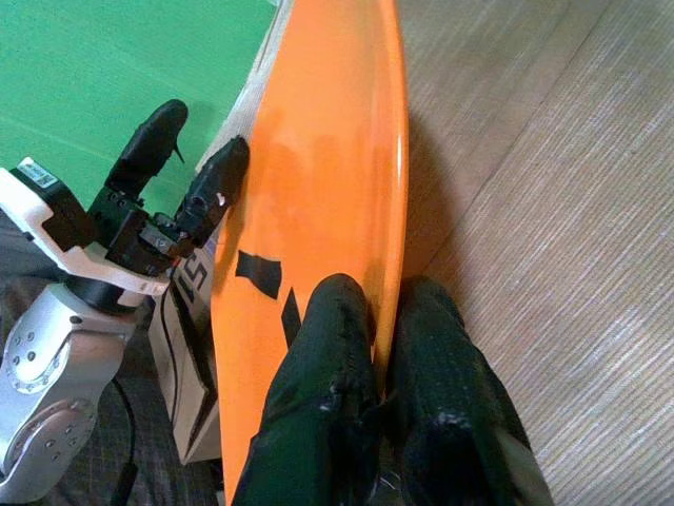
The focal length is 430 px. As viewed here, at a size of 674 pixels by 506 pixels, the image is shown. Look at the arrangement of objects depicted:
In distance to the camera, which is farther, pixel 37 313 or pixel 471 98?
pixel 37 313

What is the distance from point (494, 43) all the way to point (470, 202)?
60 mm

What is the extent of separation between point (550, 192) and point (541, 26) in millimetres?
59

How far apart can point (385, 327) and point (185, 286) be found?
0.352 m

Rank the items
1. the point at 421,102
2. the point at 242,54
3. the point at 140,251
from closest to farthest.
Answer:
the point at 421,102
the point at 140,251
the point at 242,54

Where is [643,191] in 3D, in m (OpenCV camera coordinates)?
(0.082, -0.015, 0.112)

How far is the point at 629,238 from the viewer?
11.2cm

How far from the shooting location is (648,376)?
0.340 feet

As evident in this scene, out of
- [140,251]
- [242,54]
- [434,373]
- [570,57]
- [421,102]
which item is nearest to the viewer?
[434,373]

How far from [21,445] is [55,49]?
258 millimetres

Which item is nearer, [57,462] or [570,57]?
[570,57]

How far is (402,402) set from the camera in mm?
65

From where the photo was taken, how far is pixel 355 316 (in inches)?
2.93

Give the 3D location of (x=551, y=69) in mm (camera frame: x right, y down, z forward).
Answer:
(70, -58, 137)

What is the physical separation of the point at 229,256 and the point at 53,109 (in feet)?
0.593

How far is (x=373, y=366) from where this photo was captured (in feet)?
0.226

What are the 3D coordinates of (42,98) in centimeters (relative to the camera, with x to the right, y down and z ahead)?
(-21.6, -11.0, 31.1)

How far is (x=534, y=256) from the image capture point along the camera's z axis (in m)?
0.129

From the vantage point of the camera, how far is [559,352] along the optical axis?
0.118m

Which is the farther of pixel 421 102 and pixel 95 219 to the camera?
pixel 95 219

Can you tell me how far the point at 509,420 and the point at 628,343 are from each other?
67 mm

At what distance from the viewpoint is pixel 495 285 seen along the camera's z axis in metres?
0.136

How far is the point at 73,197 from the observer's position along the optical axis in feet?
0.691
